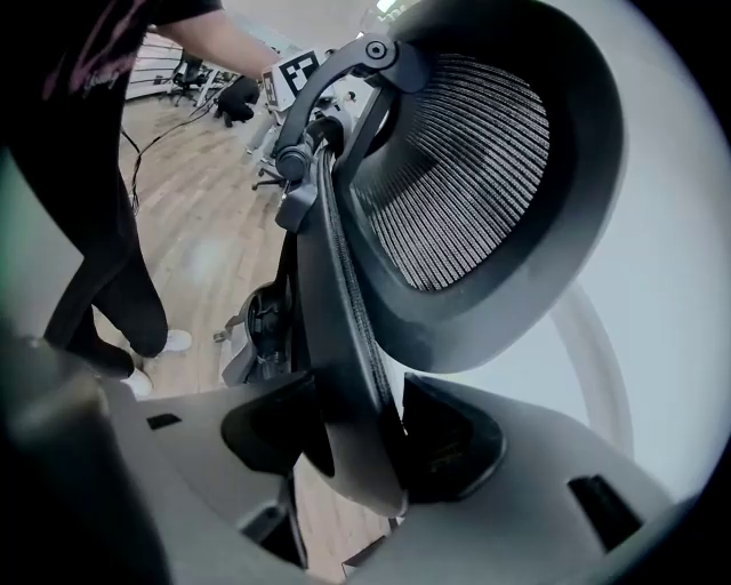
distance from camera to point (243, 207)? Roughly 126.3 cm
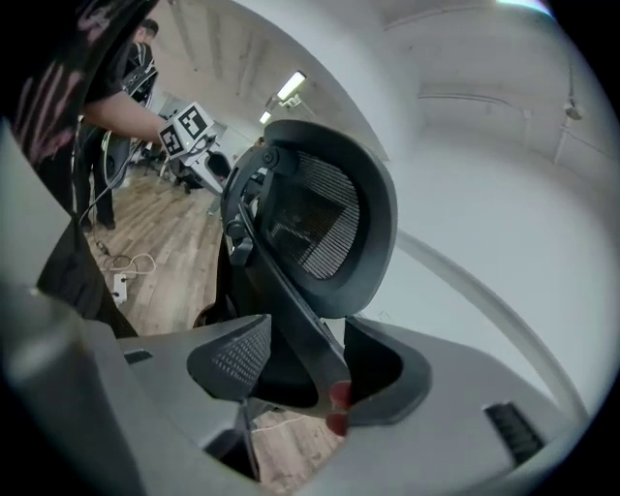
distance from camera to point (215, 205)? Roughly 239.3 cm
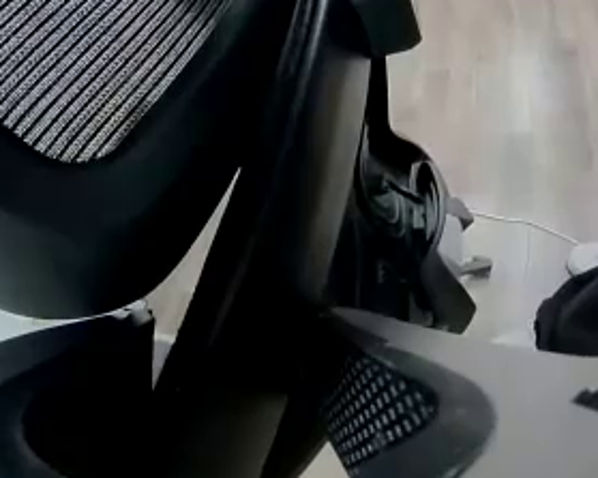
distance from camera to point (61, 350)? Roughly 6.3 cm
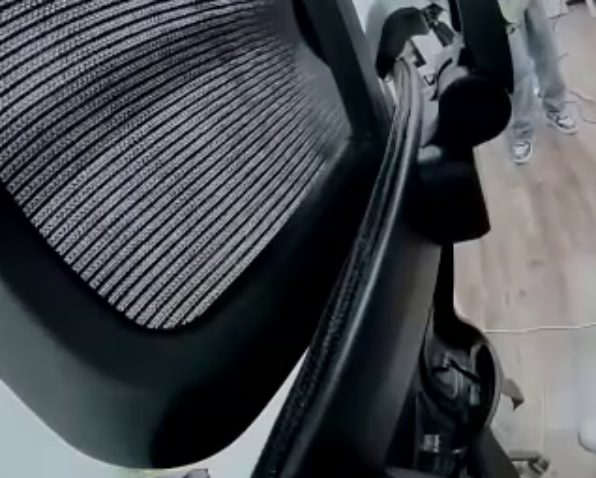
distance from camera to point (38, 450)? Roughly 37.9 cm
